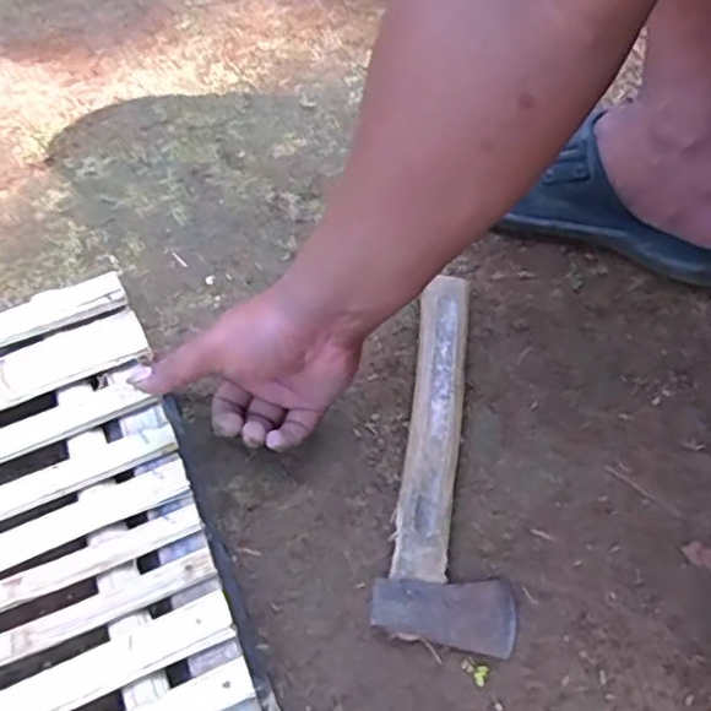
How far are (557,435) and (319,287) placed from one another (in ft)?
0.730

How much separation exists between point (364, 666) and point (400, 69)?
1.132 ft

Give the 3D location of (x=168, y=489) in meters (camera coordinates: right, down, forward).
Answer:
(-0.120, 0.086, 0.489)

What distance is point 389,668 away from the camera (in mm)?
468

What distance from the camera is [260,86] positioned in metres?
0.751

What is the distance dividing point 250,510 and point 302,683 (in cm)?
11.6

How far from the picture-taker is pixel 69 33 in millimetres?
798

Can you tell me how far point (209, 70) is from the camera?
762 millimetres

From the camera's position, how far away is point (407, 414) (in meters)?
0.559

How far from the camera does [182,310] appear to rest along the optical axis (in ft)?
2.008

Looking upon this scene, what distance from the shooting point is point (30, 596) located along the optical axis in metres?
0.456

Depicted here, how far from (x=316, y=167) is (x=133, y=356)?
9.93 inches

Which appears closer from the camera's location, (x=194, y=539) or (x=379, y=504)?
(x=194, y=539)

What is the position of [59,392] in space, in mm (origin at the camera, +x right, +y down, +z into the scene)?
(-207, 26, 533)

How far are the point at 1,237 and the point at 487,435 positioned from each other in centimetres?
44.0

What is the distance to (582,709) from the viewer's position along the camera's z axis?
1.487ft

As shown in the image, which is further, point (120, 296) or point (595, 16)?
point (120, 296)

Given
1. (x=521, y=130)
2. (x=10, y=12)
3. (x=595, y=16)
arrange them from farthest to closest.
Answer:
(x=10, y=12), (x=521, y=130), (x=595, y=16)

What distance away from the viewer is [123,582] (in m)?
0.459

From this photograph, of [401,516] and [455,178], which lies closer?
[455,178]

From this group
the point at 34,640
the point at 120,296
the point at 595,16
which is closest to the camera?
the point at 595,16

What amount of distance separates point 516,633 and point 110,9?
737 mm

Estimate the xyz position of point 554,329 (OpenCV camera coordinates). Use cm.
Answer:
(15.3, -2.0, 58.6)
